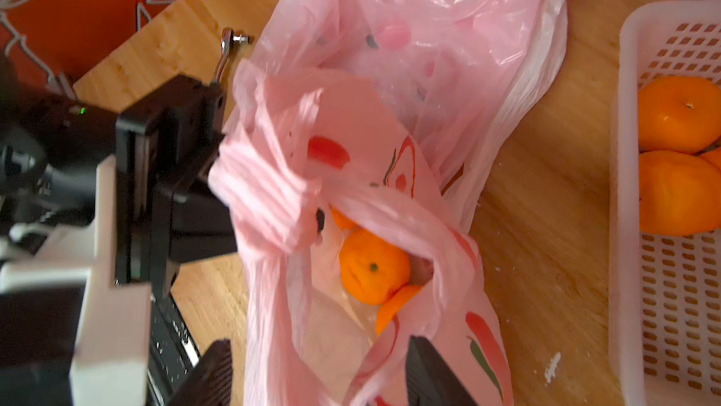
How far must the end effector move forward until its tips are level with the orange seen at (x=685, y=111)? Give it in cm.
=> ~25.0 cm
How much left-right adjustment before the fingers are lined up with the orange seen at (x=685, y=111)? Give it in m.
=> Right by 0.341 m
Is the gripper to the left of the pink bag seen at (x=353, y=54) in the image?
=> Yes
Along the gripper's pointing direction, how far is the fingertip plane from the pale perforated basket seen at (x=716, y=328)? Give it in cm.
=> ~16.0 cm
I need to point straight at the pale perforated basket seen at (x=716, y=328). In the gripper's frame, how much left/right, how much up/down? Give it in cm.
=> Right by 36.1 cm, down by 18.1 cm
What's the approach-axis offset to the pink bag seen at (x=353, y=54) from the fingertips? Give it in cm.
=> ~43.9 cm
